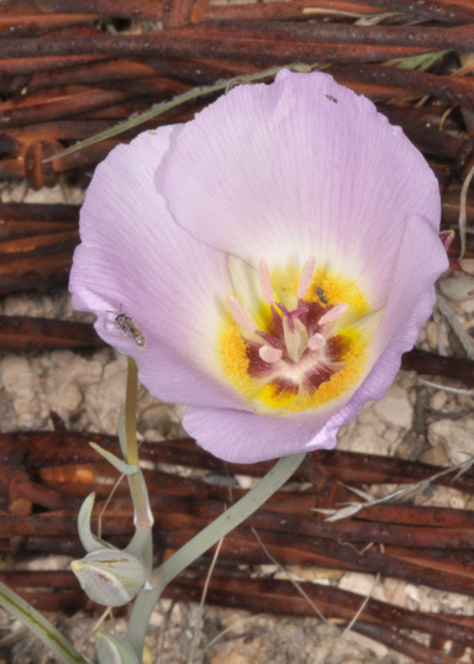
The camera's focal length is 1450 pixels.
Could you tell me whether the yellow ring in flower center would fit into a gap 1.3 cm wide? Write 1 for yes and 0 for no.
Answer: 0
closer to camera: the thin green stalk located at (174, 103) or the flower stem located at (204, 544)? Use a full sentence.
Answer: Between the flower stem located at (204, 544) and the thin green stalk located at (174, 103), the nearer to the camera turns out to be the flower stem.
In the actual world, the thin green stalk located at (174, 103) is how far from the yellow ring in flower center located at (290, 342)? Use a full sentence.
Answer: Taking depth into account, the thin green stalk located at (174, 103) and the yellow ring in flower center located at (290, 342) are 4.1 cm apart.
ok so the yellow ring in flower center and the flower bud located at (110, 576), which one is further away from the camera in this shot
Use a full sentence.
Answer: Given the yellow ring in flower center and the flower bud located at (110, 576), the farther one from the lens is the yellow ring in flower center.
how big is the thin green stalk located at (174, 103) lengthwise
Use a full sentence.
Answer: The longest measurement of the thin green stalk located at (174, 103) is around 4.4 cm.
